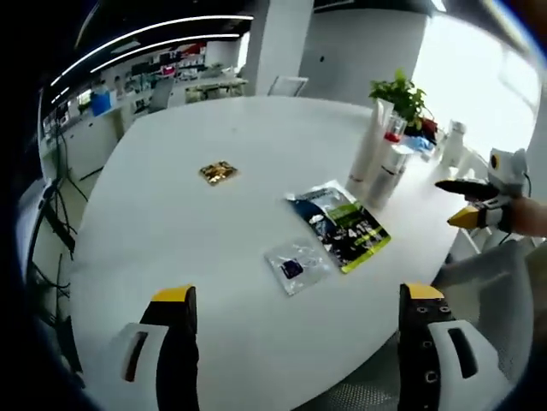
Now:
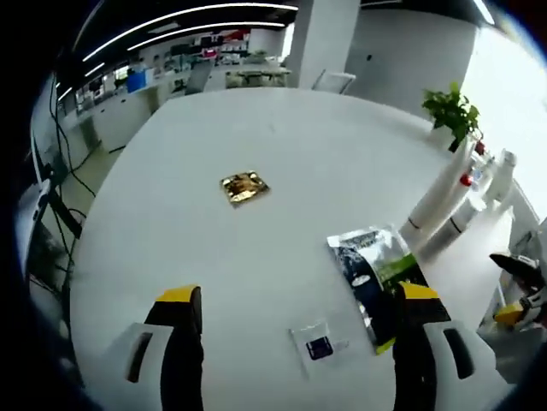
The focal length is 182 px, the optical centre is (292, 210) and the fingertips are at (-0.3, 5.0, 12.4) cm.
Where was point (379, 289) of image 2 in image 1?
[333, 225]
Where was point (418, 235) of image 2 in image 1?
[361, 187]
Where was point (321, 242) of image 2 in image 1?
[281, 198]
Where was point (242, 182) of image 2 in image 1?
[216, 169]
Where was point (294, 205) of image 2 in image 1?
[258, 179]
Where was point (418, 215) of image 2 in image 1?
[356, 170]
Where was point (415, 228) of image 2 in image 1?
[357, 181]
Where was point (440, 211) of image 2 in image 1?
[374, 163]
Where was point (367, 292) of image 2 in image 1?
[323, 227]
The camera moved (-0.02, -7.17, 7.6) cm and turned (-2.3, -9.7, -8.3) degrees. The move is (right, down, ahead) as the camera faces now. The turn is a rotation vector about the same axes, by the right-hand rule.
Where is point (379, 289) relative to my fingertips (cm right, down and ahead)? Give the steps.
Match in image 1: (333, 225)
Lens distortion: too large to triangulate
Estimated depth: about 18.5 cm
Right of the camera: about 10.6 cm
Down from the camera: about 9.5 cm
From the fingertips = (right, down, depth) - fingertips = (10.6, 9.5, 18.5) - (-0.3, 5.0, 12.4) = (10.9, 4.5, 6.1) cm
Between the fingers? no
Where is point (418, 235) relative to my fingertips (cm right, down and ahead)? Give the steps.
Match in image 1: (361, 187)
Lens distortion: too large to triangulate
Estimated depth: about 22.4 cm
Right of the camera: about 19.1 cm
Down from the camera: about 3.7 cm
From the fingertips = (right, down, depth) - fingertips = (19.1, 3.7, 22.4) - (-0.3, 5.0, 12.4) = (19.4, -1.3, 10.0) cm
Between the fingers? no
